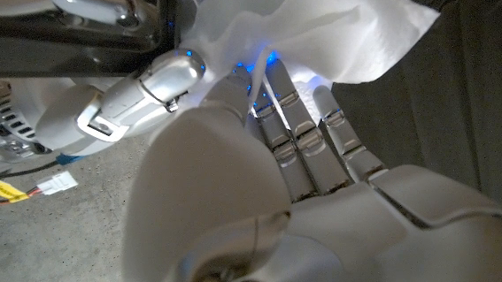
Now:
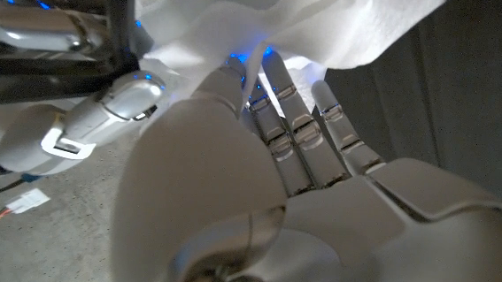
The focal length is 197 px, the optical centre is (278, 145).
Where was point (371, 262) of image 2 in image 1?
moved
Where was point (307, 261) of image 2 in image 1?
moved
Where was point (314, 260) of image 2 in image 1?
moved
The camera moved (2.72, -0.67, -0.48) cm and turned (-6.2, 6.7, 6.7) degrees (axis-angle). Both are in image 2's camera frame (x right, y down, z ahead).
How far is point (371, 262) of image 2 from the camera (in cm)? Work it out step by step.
Match in image 1: it moved, so can't triangulate
Depth ≈ 5.2 cm
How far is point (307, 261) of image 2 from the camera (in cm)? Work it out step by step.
Match in image 1: it moved, so can't triangulate
Depth ≈ 5.3 cm
